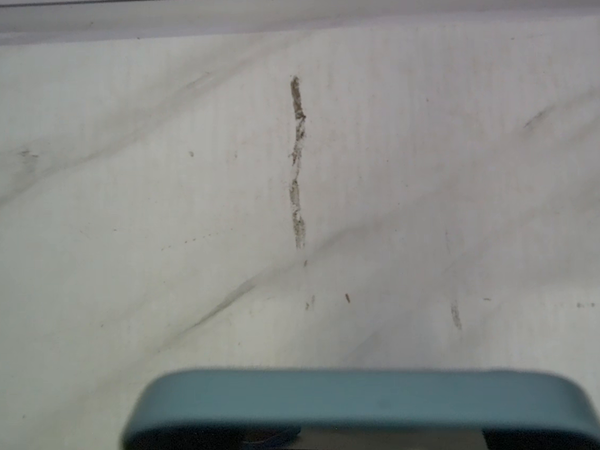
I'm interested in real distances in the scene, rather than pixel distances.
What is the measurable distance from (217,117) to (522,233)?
0.141 m

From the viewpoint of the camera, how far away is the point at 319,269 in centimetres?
15.2

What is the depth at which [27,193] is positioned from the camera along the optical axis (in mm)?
175

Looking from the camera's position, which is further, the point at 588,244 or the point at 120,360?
the point at 120,360

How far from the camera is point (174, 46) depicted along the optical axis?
17.1 cm

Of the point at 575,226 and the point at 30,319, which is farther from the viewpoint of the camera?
the point at 30,319

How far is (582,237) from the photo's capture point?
5.29 inches

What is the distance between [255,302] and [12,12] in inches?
6.98

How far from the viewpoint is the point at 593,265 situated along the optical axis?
133 mm

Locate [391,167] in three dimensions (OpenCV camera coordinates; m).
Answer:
(0.041, -0.024, 0.150)

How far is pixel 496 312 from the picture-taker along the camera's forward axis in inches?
5.44

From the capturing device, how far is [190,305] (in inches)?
6.27

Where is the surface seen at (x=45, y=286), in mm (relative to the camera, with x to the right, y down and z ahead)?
(-103, 23, 170)

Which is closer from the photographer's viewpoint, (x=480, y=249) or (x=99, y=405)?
(x=480, y=249)

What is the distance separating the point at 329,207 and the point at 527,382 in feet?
0.361

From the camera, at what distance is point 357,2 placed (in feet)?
0.539

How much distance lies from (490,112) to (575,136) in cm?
3.9

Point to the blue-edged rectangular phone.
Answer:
(362,401)
